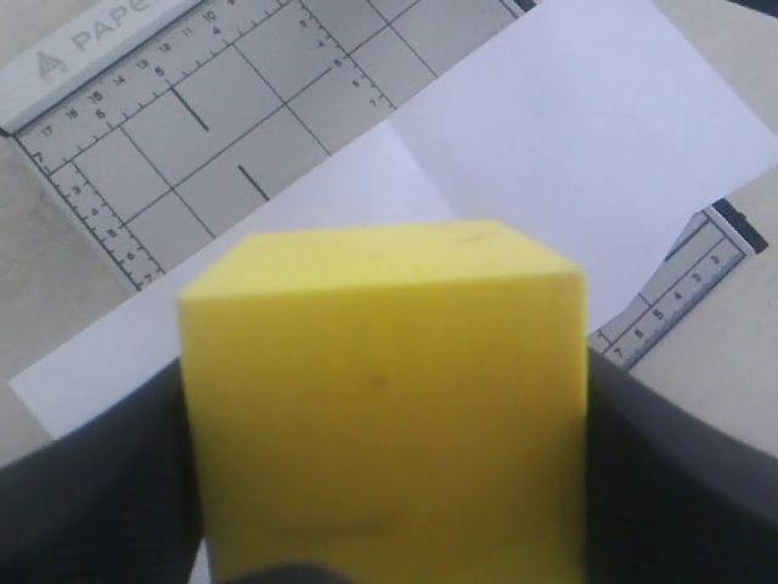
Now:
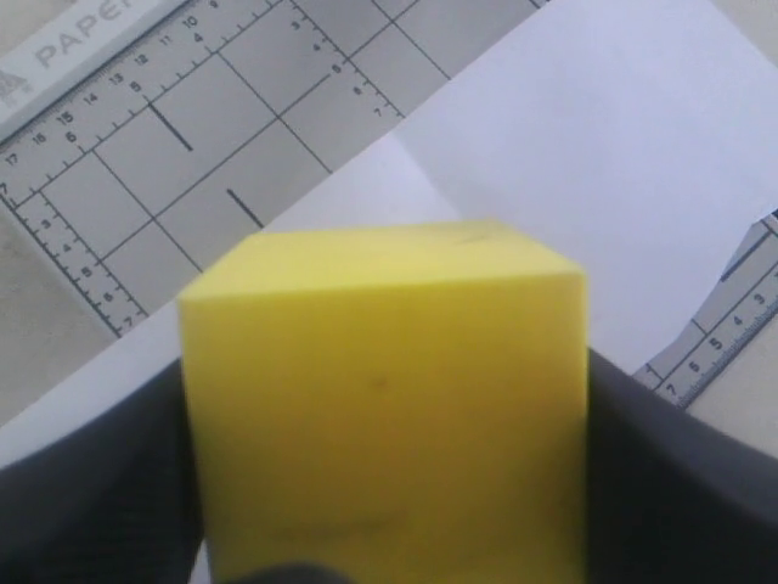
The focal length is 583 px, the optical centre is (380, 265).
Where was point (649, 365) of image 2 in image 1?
[600, 331]
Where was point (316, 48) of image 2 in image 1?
[320, 44]
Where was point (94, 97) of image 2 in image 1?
[122, 80]
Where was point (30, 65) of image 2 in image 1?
[67, 48]
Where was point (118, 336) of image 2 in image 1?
[138, 290]
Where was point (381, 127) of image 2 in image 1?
[375, 116]
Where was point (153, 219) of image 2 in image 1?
[172, 189]
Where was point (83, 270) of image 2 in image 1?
[109, 232]
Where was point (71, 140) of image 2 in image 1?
[100, 117]
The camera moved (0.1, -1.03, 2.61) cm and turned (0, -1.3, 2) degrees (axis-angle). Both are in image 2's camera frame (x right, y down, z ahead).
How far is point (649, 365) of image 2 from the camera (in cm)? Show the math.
In image 1: (600, 331)
Lens distortion: small
Without the rotation = (600, 331) rotated by (0, 1.3, -2) degrees = (617, 324)
Parallax in y = 324 - 365 = -41 px
Pixels from centre = 324 - 265 = 59 px
Depth = (focal length * move down - pixels from centre * move ahead) / parallax = (583 * (-1.03) - 59 * 2.61) / (-41) = (-600.49 - 153.99) / (-41) = -754.48 / (-41) = 18.4 cm
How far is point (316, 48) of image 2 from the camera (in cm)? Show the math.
In image 1: (320, 44)
Lens distortion: small
Without the rotation = (320, 44) rotated by (0, 1.3, -2) degrees = (326, 46)
Parallax in x = 326 - 316 = 10 px
Pixels from centre = 326 - 380 = -54 px
Depth = (focal length * move right - pixels from centre * move ahead) / parallax = (583 * 0.1 - (-54) * 2.61) / 10 = (58.3 - (-140.94)) / 10 = 199.24 / 10 = 19.9 cm
